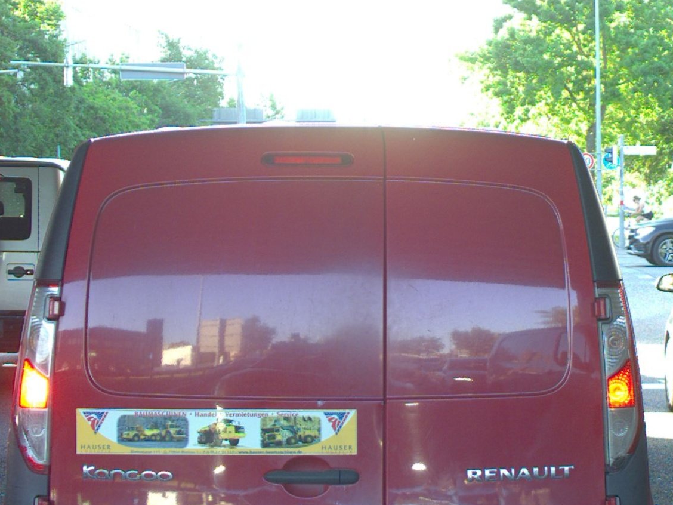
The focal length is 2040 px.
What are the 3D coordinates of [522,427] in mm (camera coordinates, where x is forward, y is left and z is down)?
(5104, -465, 435)

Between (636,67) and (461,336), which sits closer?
(461,336)

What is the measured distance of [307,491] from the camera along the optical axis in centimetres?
509

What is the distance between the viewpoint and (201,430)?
16.7ft

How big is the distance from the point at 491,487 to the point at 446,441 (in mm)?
166

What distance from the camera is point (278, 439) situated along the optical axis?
5094mm

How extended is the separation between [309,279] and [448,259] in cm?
35

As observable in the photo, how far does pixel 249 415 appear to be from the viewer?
5.07 m

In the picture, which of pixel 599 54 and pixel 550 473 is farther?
pixel 599 54

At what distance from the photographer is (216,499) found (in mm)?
5071

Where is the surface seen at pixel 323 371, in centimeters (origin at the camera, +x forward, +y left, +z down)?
(508, 3, 29)

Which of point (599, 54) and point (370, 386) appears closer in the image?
point (370, 386)

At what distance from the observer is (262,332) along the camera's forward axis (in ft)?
16.7

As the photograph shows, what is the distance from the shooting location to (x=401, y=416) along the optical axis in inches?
199

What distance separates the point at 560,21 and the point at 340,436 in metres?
68.7

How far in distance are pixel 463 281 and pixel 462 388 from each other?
10.5 inches

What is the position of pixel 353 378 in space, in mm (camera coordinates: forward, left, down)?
(5051, -42, 310)

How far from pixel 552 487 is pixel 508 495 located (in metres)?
0.11

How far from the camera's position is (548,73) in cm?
7689

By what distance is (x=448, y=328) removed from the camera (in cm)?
509

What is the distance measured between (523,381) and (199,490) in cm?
85
